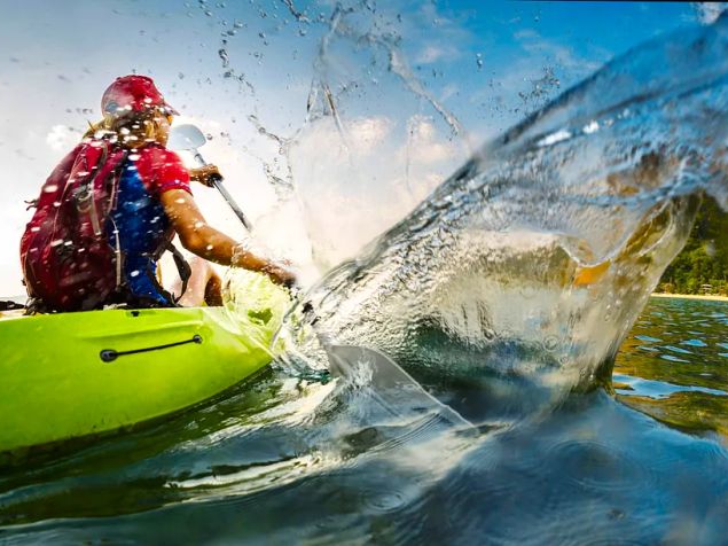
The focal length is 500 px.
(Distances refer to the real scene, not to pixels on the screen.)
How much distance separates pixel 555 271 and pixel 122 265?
247 centimetres

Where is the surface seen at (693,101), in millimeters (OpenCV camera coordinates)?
(1235, -643, 1886)

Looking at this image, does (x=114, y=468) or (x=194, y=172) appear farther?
(x=194, y=172)

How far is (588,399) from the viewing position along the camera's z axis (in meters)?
2.58

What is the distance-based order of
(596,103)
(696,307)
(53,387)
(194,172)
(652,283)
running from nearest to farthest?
(596,103) < (53,387) < (652,283) < (194,172) < (696,307)

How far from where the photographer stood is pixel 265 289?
3.73 metres

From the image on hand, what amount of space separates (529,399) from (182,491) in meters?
1.64

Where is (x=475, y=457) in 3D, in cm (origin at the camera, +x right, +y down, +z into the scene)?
(43, 71, 194)

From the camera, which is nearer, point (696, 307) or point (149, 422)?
point (149, 422)

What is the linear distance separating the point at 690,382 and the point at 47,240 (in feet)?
15.5

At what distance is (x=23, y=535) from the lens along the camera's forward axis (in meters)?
1.47

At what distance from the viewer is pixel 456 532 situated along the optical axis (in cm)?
147

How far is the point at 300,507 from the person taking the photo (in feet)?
5.20

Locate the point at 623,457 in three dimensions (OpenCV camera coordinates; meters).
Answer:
(1.02, 0.73, 1.98)

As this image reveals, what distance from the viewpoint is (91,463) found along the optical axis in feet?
6.85

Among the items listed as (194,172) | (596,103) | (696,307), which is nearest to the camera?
(596,103)

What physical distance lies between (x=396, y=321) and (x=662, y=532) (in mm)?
1824

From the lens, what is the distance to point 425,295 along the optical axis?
9.59 feet

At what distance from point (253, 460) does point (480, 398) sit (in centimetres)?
119

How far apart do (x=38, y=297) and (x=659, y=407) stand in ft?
12.2

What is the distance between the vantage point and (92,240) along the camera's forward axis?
9.05ft

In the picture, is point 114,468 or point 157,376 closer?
point 114,468

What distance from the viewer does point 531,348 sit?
103 inches
